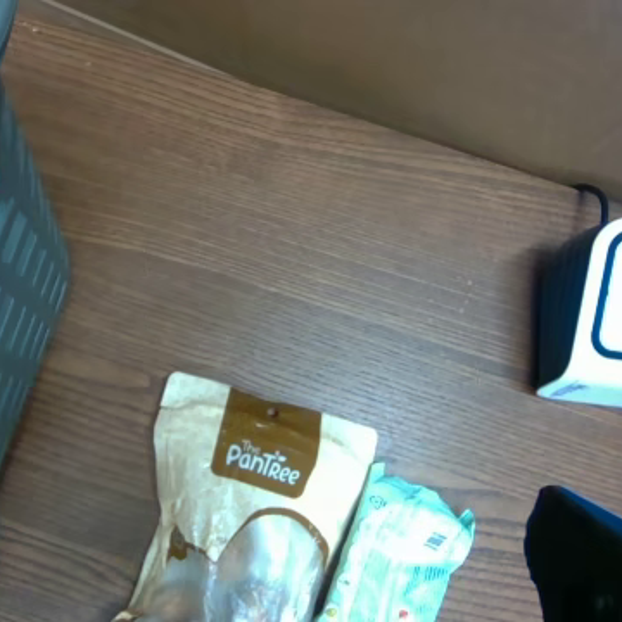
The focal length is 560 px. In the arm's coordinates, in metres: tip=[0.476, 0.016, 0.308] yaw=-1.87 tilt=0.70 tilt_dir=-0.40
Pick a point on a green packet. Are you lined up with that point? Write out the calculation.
Green packet: pixel (410, 541)
Spot straight below the gripper: (216, 467)
Gap right in the image ~ 0.131 m
Gap up in the image ~ -0.048 m
Image right, in the arm's axes = (cos(yaw), sin(yaw)) = (cos(-1.87), sin(-1.87)) = (-0.295, -0.956)
Image up, in the arm's axes = (-sin(yaw), cos(yaw)) = (0.956, -0.295)
Move = gap right * image right + gap up * image up = 0.131 * (-0.295, -0.956) + (-0.048) * (0.956, -0.295) = (-0.085, -0.111) m
New position = tip + move = (0.476, 0.016) + (-0.085, -0.111) = (0.391, -0.095) m
Length of the move = sqrt((-0.085)**2 + (-0.111)**2) = 0.140 m
Lined up (within 0.02 m)? 0.140 >= 0.02, so no
